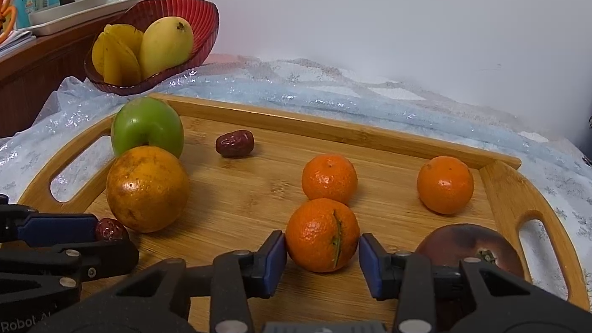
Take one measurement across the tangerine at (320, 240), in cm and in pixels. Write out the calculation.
Real size ~ 3.4 cm
Endpoints: (313, 271), (331, 199)
Size in the image = sqrt((331 - 313)**2 + (271 - 199)**2) = 74 px
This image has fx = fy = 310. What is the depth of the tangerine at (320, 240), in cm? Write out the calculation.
Distance = focal length * real size / size in the image = 310 * 3.4 / 74 = 14.2 cm
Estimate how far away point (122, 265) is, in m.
0.137
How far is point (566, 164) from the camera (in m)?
0.330
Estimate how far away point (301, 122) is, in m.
0.276
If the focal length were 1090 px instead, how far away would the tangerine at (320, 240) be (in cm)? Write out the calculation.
Distance = focal length * real size / size in the image = 1090 * 3.4 / 74 = 50.1 cm
